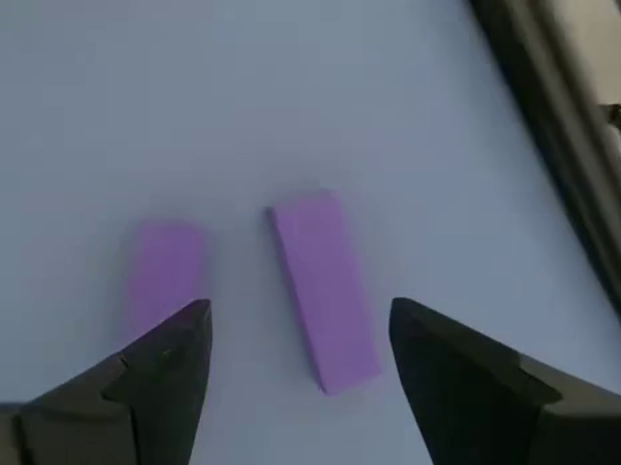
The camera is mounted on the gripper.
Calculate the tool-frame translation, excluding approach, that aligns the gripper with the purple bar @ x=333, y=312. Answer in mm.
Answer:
Move the gripper 21 millimetres to the right and 34 millimetres down.
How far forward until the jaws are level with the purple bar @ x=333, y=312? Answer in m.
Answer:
I'd say 0.061 metres.
